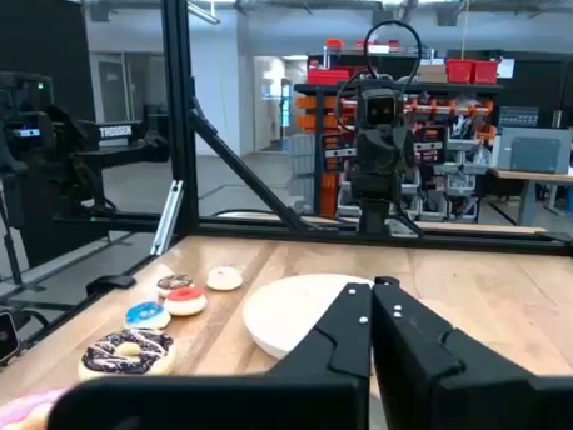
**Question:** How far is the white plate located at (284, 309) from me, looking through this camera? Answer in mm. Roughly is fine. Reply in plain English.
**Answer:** Roughly 504 millimetres.

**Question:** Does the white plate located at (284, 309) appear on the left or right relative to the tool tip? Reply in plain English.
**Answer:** Should be left.

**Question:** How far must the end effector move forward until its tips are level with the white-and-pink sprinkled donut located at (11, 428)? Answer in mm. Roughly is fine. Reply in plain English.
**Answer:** Approx. 116 millimetres.

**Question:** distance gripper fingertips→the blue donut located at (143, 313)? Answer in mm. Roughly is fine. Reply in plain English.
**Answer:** 424 millimetres, roughly.

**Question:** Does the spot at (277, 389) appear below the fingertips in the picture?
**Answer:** Yes.

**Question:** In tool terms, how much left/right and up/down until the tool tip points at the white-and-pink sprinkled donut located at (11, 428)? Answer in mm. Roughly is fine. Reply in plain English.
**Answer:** About 233 millimetres left and 177 millimetres down.

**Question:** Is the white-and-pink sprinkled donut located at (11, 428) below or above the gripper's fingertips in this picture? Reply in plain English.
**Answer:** In the picture, the white-and-pink sprinkled donut located at (11, 428) is below the gripper's fingertips.

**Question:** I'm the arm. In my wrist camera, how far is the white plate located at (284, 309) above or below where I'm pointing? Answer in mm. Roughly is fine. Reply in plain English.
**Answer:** 222 millimetres down in the tool frame.

